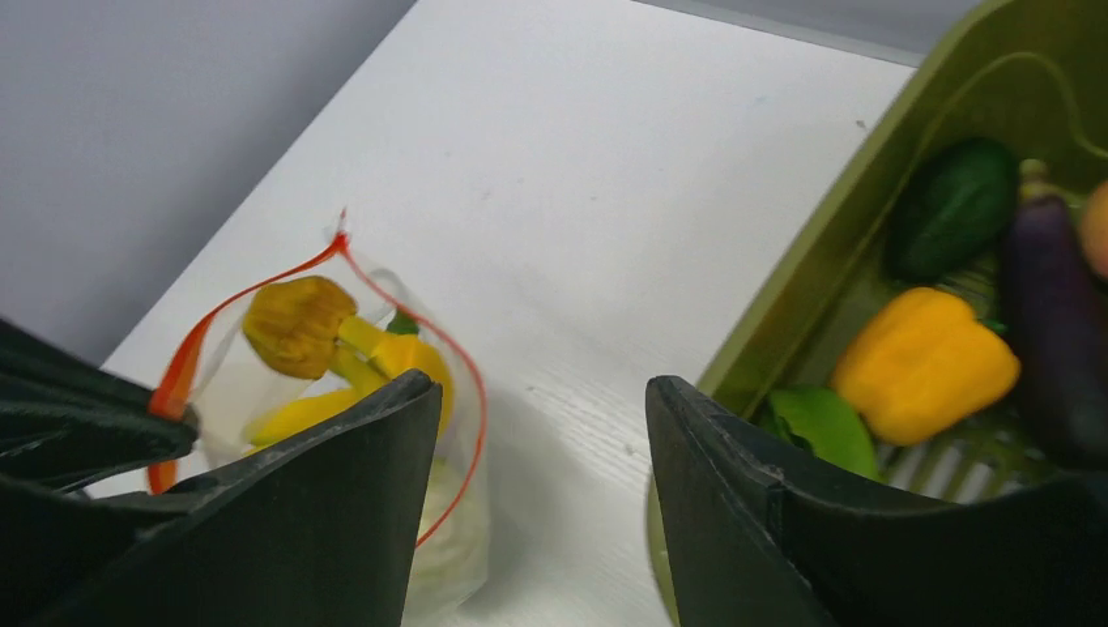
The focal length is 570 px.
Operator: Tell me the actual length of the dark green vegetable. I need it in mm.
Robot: 96 mm
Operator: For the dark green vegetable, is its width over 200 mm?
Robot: No
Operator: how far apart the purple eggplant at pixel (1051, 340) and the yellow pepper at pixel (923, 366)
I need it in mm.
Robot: 71 mm
